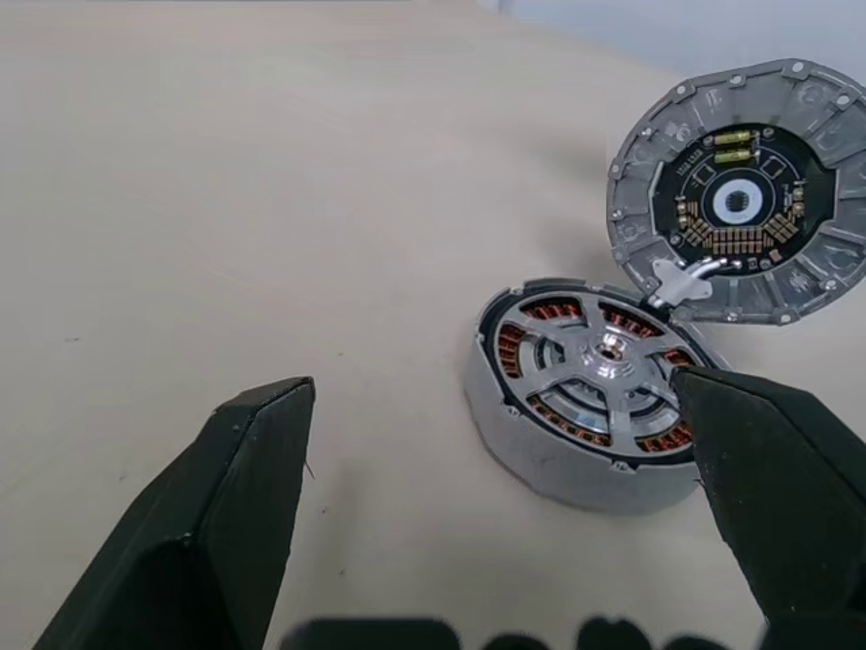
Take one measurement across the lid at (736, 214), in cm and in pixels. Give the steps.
Physical span ~ 8.2 cm
Opposite edges: (736, 69), (736, 321)
Span in the image = 321 - 69 = 252 px
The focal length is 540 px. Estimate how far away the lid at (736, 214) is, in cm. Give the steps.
Distance from the camera = focal length * physical span / span in the image = 540 * 8.2 / 252 = 17.6 cm
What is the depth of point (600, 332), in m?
0.18
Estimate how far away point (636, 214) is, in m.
0.20
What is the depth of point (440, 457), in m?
0.17
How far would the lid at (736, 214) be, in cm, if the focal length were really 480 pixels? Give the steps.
Distance from the camera = focal length * physical span / span in the image = 480 * 8.2 / 252 = 15.6 cm
